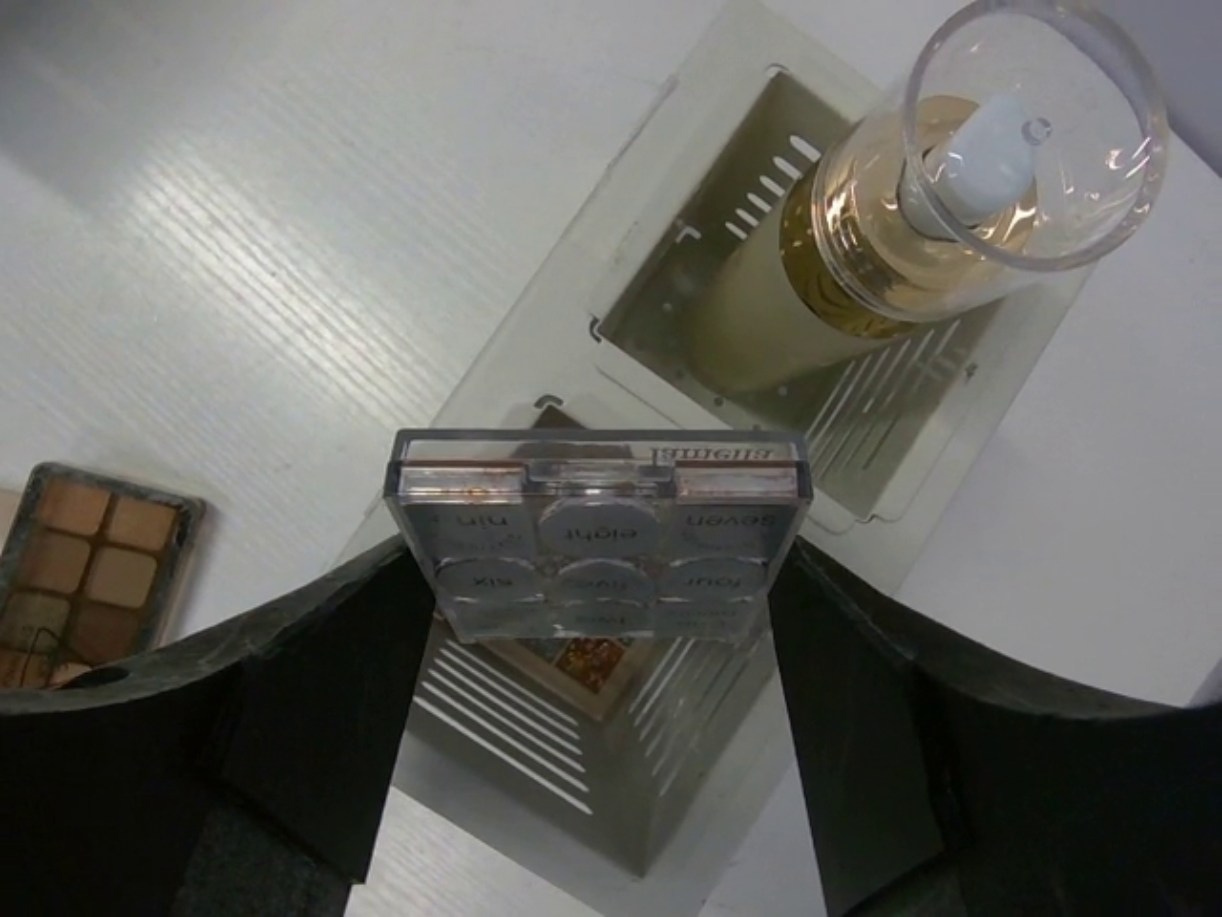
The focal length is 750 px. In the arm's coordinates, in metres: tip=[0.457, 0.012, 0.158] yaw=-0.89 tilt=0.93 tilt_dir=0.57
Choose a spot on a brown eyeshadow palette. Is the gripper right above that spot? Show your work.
Brown eyeshadow palette: pixel (96, 549)
Spot straight below the gripper: (598, 549)
Gap right in the picture ≈ -0.160 m
Gap up in the picture ≈ -0.009 m
Picture right, in the arm's axes = (cos(yaw), sin(yaw)) = (cos(-0.89), sin(-0.89)) = (0.629, -0.777)
Picture up, in the arm's axes = (-sin(yaw), cos(yaw)) = (0.777, 0.629)
Move = gap right * picture right + gap up * picture up = -0.160 * (0.629, -0.777) + (-0.009) * (0.777, 0.629) = (-0.108, 0.119) m
New position = tip + move = (0.457, 0.012) + (-0.108, 0.119) = (0.349, 0.131) m
Distance to move = sqrt((-0.108)^2 + 0.119^2) = 0.161 m
Lined up (within 0.02 m)? 0.161 >= 0.02, so no
